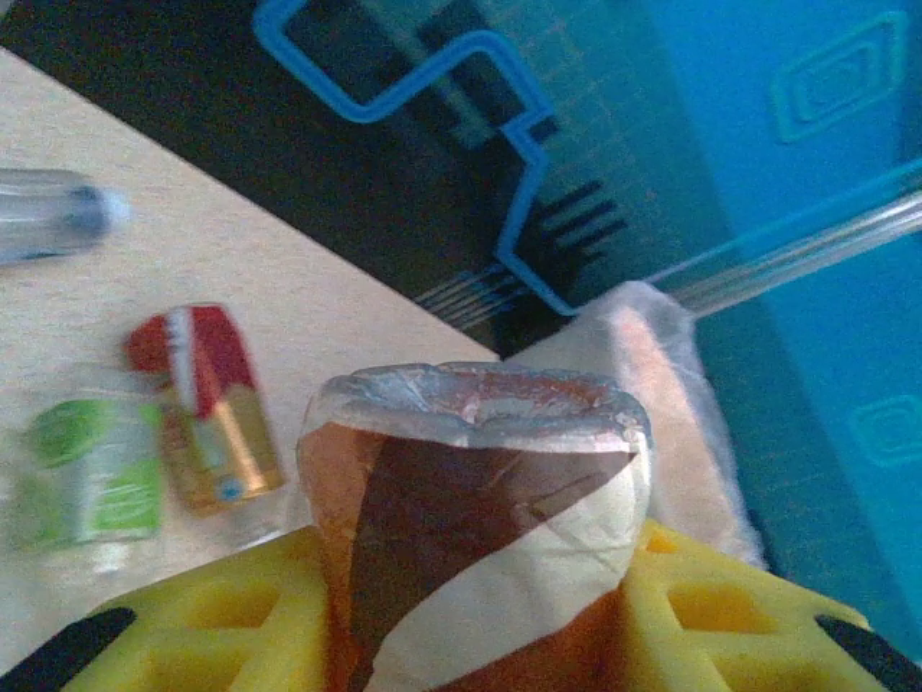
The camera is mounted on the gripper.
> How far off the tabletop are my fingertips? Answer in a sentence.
The fingertips are 32 centimetres off the tabletop.
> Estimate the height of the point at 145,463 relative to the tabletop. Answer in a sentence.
Measured up from the tabletop, the point at 145,463 is at 6 centimetres.
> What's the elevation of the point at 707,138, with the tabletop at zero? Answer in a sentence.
Relative to the tabletop, the height of the point at 707,138 is 41 centimetres.
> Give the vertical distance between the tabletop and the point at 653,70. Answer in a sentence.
The point at 653,70 is 39 centimetres above the tabletop.
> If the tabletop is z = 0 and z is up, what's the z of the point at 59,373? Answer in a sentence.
The point at 59,373 is 0 centimetres above the tabletop.
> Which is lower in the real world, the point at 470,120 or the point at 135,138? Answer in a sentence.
Of the point at 470,120 and the point at 135,138, the point at 135,138 is lower.
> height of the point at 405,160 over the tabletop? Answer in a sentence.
Measured up from the tabletop, the point at 405,160 is at 15 centimetres.
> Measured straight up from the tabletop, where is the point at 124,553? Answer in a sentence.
Measured up from the tabletop, the point at 124,553 is at 5 centimetres.
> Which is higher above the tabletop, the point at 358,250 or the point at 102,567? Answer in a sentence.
Of the point at 358,250 and the point at 102,567, the point at 102,567 is higher.
